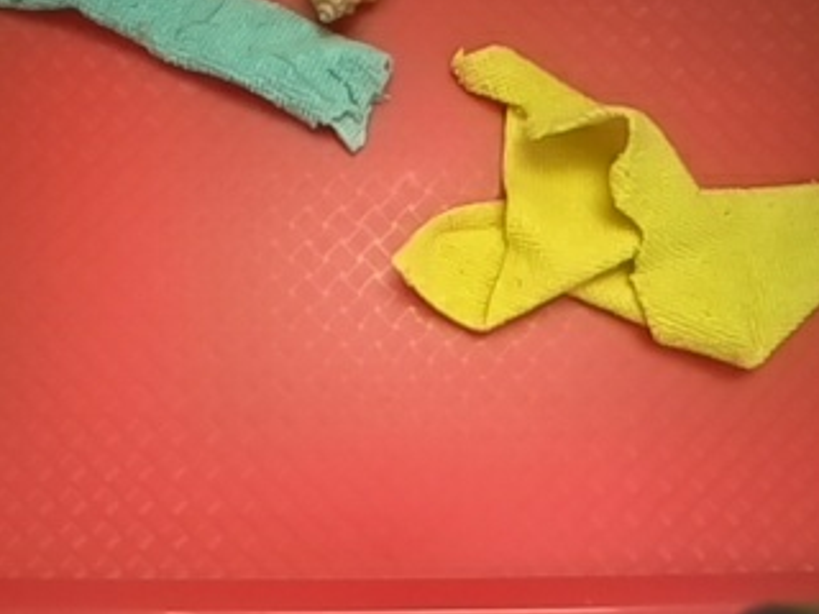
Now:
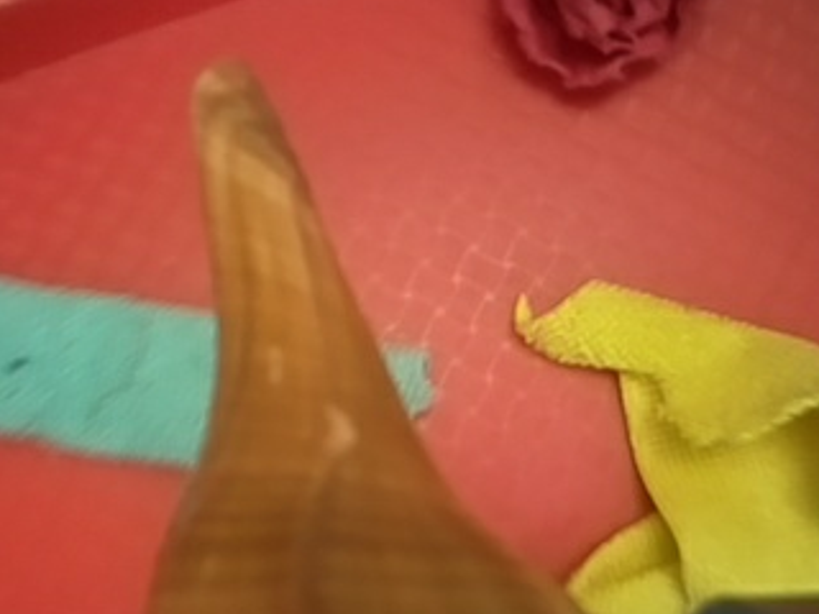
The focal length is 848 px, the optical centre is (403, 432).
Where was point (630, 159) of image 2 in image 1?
out of view
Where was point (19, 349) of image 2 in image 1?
out of view
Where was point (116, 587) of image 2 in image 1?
[152, 149]
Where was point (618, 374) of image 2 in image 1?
[505, 108]
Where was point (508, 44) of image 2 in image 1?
out of view
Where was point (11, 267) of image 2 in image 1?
out of view
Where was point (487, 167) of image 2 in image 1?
out of view
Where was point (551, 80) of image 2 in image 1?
out of view
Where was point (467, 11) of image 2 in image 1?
out of view
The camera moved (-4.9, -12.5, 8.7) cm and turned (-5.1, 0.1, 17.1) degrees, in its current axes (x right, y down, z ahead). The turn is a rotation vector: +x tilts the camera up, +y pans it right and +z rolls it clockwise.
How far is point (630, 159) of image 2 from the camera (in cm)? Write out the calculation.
Match in image 1: out of view, so can't triangulate
Estimated depth: about 18.8 cm
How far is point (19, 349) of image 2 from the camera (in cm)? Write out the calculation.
Match in image 1: out of view, so can't triangulate
Estimated depth: about 17.6 cm
